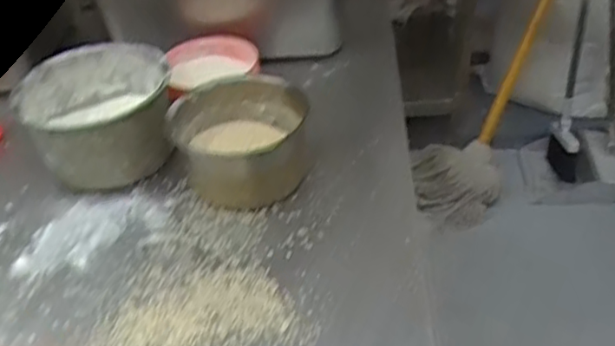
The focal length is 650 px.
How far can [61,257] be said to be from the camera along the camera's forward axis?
1.924 ft

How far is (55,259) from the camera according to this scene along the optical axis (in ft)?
1.92

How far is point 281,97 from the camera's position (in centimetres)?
65.7

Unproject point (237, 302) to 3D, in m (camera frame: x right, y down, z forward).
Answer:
(-0.057, 0.105, 0.533)

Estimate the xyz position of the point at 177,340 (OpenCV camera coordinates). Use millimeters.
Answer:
(-101, 130, 509)

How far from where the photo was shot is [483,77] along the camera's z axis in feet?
6.41

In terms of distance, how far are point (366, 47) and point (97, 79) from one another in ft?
1.13

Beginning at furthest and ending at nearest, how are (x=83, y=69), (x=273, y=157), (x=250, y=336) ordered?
(x=83, y=69)
(x=273, y=157)
(x=250, y=336)

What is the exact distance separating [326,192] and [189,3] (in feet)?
1.13

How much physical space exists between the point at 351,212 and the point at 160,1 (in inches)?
16.15

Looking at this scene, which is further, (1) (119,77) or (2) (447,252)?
(2) (447,252)

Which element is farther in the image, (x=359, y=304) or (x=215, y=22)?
(x=215, y=22)

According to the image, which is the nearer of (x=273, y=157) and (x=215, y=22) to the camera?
(x=273, y=157)

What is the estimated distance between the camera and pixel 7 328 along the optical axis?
20.86 inches

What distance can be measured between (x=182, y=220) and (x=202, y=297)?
97 mm

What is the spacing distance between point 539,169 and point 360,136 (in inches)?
37.26

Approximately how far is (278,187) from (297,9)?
10.72 inches

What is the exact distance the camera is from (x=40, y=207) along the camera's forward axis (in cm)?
64.3

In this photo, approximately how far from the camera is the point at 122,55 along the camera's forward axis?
28.19 inches

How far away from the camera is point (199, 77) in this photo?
745 mm

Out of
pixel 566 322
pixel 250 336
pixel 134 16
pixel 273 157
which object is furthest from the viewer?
pixel 566 322

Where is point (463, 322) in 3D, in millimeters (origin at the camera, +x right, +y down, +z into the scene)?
(482, 460, 2019)

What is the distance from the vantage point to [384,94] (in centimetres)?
85.5
